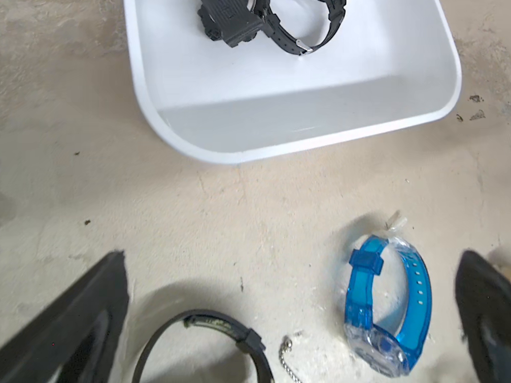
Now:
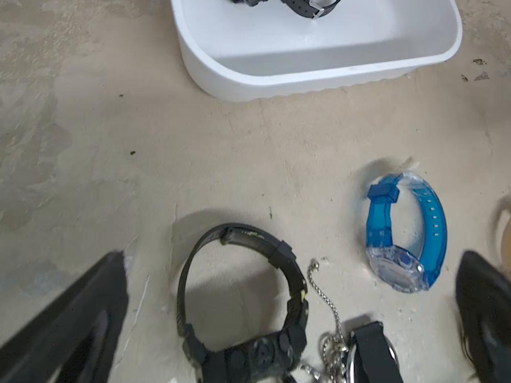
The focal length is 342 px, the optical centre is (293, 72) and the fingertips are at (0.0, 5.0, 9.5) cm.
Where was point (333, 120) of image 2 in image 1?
[317, 172]
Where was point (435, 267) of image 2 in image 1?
[416, 345]
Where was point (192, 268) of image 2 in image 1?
[150, 357]
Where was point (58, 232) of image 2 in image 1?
out of view
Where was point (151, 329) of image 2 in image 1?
out of view
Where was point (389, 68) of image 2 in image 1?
[381, 129]
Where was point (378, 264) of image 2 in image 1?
[355, 345]
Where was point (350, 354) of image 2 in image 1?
out of view
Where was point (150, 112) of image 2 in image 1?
[110, 173]
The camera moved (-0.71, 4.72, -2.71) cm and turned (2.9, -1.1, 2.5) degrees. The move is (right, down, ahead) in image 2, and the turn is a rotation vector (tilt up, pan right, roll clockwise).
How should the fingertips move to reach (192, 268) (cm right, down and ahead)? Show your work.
Match in image 1: (150, 357)
Lens distortion: small
Corrected for the turn = (150, 357) rotated by (-2.9, 1.1, -2.5) degrees = (165, 391)
Shift in y = 391 - 268 = 123 px
Pixels from centre = 391 - 72 = 319 px
Depth = (focal length * move down - pixels from centre * move ahead) / shift = (342 * 4.72 - 319 * (-2.71)) / 123 = (1614.24 - (-864.49)) / 123 = 2478.73 / 123 = 20.2 cm
Right of the camera: about -6.0 cm
Down from the camera: about 10.9 cm
Offset = (right, down, depth) - fingertips = (-6.0, 10.9, 20.2) - (0.0, 5.0, 9.5) = (-6.0, 5.9, 10.7) cm
Between the fingers? no
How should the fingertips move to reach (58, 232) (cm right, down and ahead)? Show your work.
Match in image 1: out of view, so can't triangulate
Estimated depth: about 19.2 cm
Right of the camera: about -13.2 cm
Down from the camera: about 8.5 cm
Offset = (right, down, depth) - fingertips = (-13.2, 8.5, 19.2) - (0.0, 5.0, 9.5) = (-13.2, 3.5, 9.7) cm
Between the fingers? no
